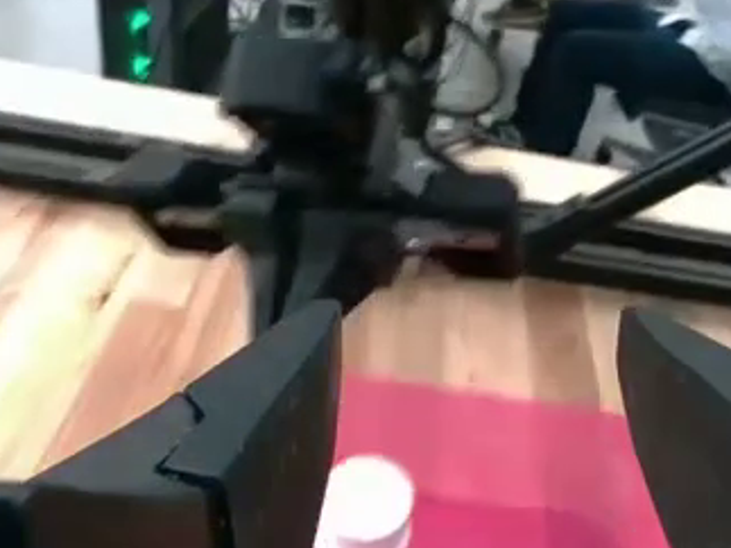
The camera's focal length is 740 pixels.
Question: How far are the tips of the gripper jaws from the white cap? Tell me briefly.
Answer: 20.4 centimetres in a straight line.

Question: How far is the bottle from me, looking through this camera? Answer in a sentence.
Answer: The depth is 27.4 centimetres.

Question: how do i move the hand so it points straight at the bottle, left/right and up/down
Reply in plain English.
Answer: 3.4 centimetres to the left and 15.3 centimetres down in the gripper's frame.

